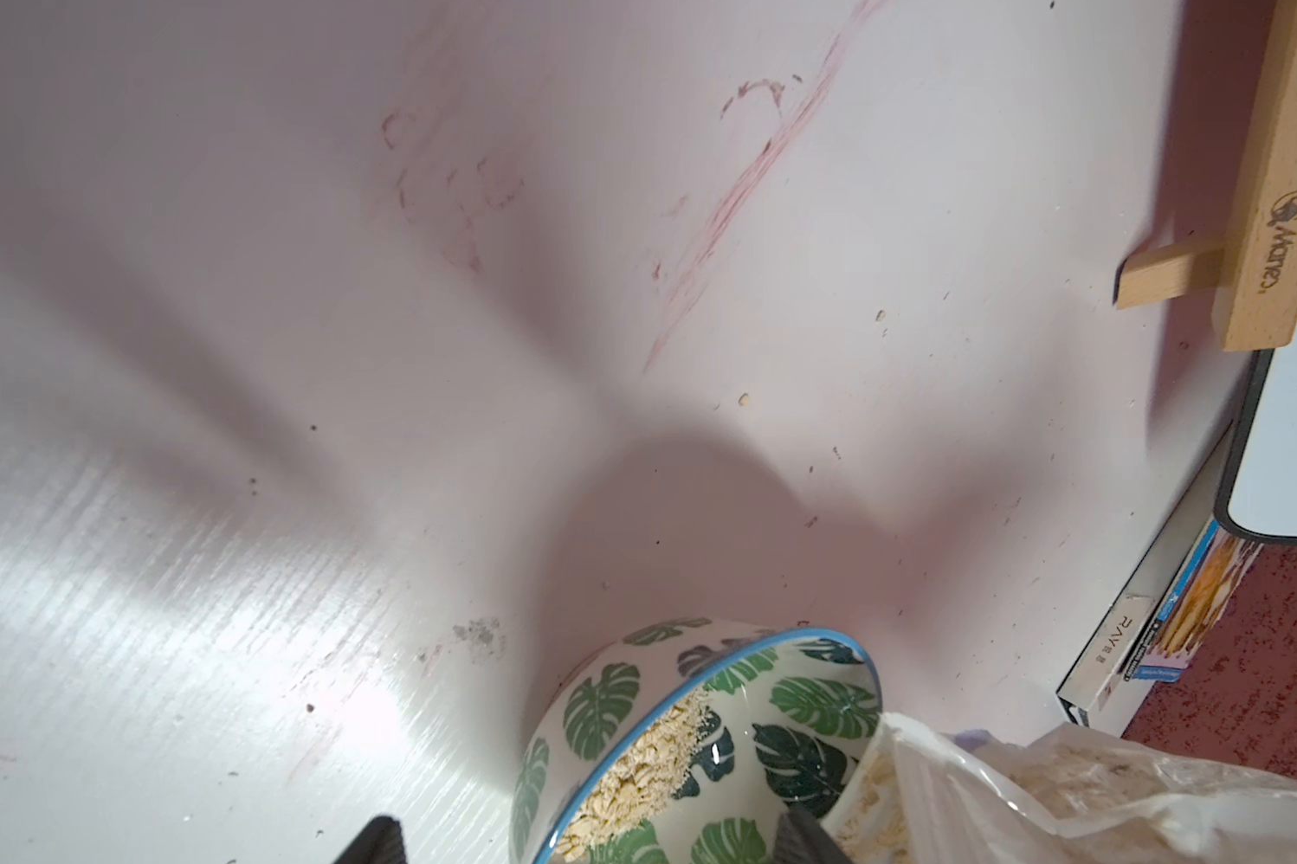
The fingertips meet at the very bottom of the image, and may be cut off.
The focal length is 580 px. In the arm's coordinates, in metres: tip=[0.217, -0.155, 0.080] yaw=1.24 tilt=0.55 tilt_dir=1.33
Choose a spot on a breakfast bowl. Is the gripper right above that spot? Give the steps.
Breakfast bowl: at (596, 716)
Spot straight below the gripper: (448, 620)
Gap right in the image ≈ 0.021 m
Gap up in the image ≈ -0.009 m
Image right, in the arm's axes = (cos(yaw), sin(yaw)) = (cos(1.24), sin(1.24)) = (0.325, 0.946)
Image up, in the arm's axes = (-sin(yaw), cos(yaw)) = (-0.946, 0.325)
Move = gap right * image right + gap up * image up = 0.021 * (0.325, 0.946) + (-0.009) * (-0.946, 0.325) = (0.015, 0.017) m
Goal = tip + move = (0.217, -0.155) + (0.015, 0.017) = (0.232, -0.138) m
Length of the move = sqrt(0.015^2 + 0.017^2) = 0.023 m
Lined up (within 0.02 m)? 0.023 >= 0.02, so no
